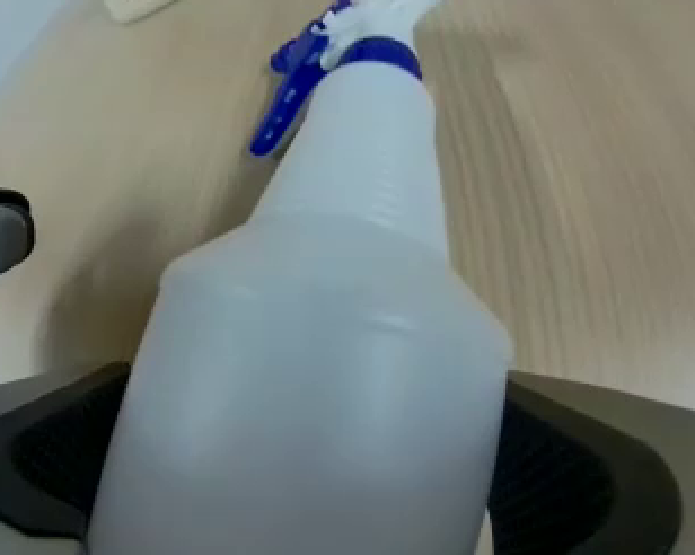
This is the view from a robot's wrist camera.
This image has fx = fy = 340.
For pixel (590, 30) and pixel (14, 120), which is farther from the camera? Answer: pixel (14, 120)
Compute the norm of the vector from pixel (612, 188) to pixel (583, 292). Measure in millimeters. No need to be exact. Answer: about 58 mm
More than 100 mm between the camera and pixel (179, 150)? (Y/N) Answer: Y
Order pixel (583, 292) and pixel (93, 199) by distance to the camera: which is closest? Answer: pixel (583, 292)
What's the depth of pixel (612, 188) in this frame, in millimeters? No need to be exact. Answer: about 148 mm
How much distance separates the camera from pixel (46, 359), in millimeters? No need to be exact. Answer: about 174 mm
